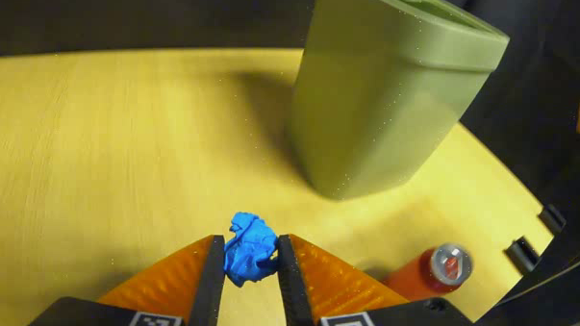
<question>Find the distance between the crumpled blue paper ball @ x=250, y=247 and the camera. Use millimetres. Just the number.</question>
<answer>141</answer>
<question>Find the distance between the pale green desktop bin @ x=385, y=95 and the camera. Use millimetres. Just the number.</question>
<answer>281</answer>
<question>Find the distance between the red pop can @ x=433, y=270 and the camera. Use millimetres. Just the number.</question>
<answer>249</answer>
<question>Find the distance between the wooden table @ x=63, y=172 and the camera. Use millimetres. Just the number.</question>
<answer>321</answer>
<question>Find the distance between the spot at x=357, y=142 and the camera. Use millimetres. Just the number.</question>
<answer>333</answer>
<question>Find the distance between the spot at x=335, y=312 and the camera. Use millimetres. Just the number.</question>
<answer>88</answer>
